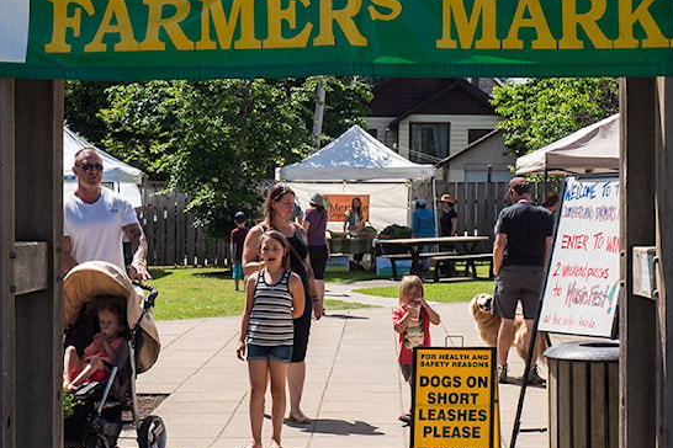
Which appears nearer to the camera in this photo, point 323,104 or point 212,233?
point 212,233

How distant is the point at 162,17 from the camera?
5.48 metres

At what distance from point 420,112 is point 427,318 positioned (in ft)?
170

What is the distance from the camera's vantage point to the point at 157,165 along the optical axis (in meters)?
31.1

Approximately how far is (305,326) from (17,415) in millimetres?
3566

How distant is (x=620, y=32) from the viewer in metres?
5.34

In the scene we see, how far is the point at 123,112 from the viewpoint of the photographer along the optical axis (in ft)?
111

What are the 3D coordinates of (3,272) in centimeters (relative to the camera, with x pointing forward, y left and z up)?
(541, 150, -22)

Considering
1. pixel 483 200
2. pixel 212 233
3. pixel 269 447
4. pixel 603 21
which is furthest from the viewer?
pixel 483 200

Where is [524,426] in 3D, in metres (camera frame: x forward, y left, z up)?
(9.55, -1.51, -1.63)

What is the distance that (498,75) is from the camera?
5.39 m

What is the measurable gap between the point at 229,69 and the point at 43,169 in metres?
1.39

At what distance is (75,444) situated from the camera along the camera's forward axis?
7.89 metres

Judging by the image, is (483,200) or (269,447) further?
(483,200)

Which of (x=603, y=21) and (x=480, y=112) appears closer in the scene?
(x=603, y=21)

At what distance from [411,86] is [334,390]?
186 feet

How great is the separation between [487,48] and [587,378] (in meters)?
2.37

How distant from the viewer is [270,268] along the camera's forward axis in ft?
28.5

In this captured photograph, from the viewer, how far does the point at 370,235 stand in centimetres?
3005

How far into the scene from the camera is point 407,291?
955cm

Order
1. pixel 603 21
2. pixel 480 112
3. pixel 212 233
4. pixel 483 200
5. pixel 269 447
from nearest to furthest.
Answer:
1. pixel 603 21
2. pixel 269 447
3. pixel 212 233
4. pixel 483 200
5. pixel 480 112

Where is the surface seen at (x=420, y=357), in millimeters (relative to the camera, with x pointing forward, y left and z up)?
(7730, -549, -869)

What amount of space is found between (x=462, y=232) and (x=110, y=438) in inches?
1065
